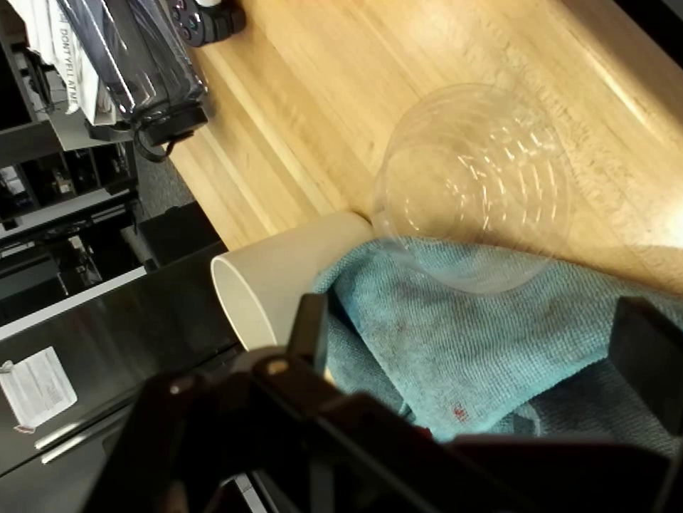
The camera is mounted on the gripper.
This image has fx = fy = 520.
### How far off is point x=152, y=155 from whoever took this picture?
53.8 centimeters

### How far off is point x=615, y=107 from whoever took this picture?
21.5 centimeters

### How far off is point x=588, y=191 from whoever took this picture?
24.3 centimeters

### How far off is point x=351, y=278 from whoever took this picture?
34.2 centimeters

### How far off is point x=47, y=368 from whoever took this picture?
214.0 centimeters

